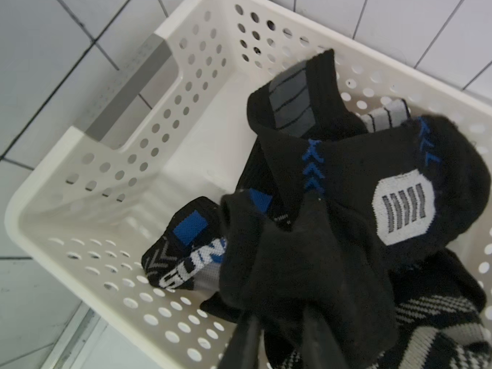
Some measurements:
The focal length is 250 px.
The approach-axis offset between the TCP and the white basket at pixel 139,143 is 12 cm.
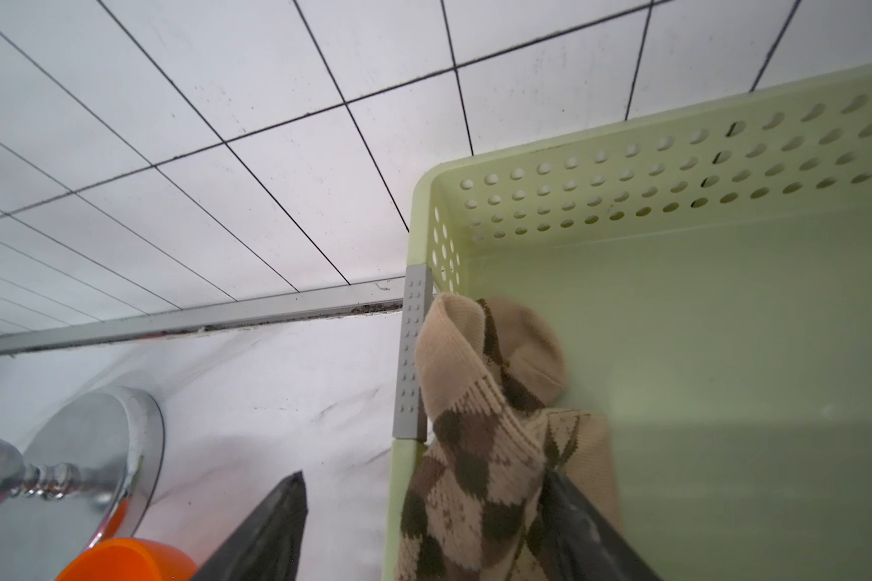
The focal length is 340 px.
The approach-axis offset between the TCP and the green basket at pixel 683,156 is 13 cm.
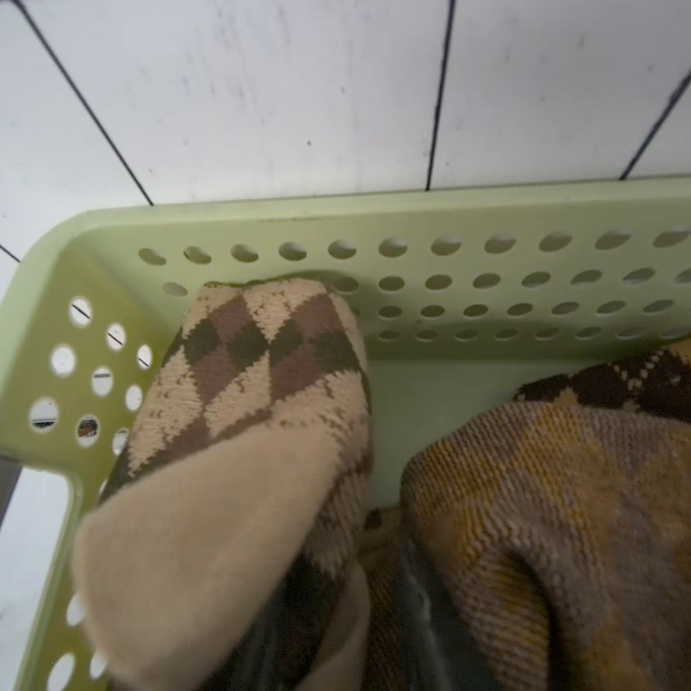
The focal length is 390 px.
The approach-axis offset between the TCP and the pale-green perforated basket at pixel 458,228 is 5 cm.
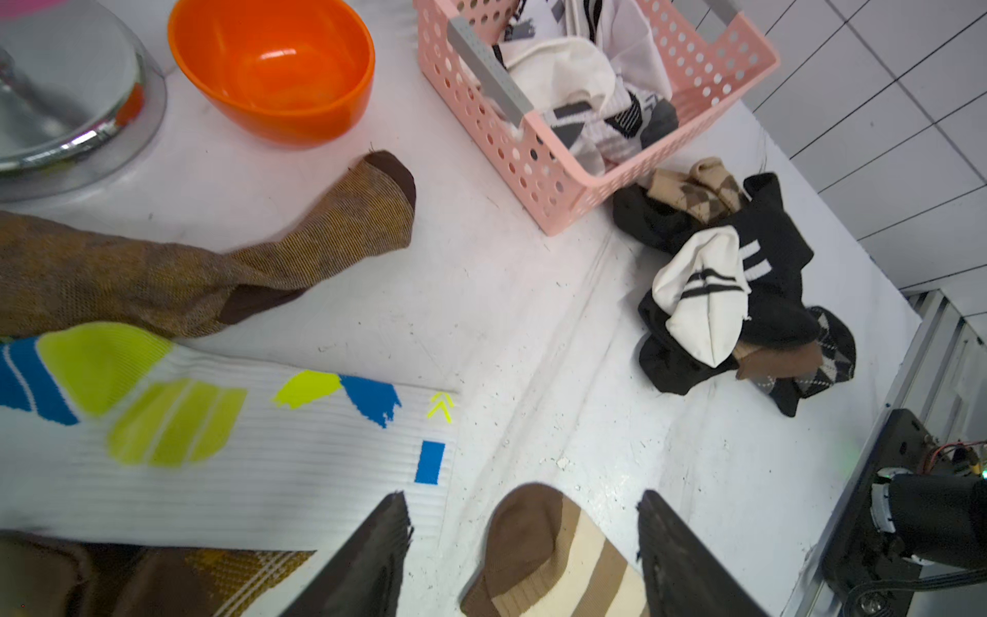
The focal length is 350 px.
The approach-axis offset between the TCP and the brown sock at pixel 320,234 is 15 cm.
